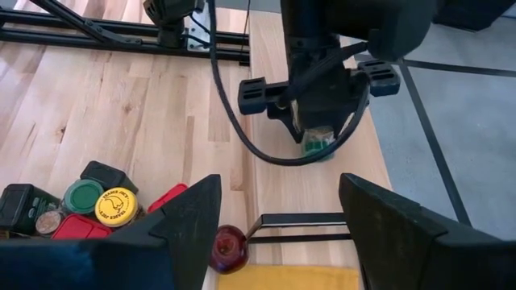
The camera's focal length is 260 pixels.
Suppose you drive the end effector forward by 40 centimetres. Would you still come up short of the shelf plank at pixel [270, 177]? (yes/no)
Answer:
No.
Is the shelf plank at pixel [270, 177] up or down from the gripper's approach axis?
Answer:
Down.
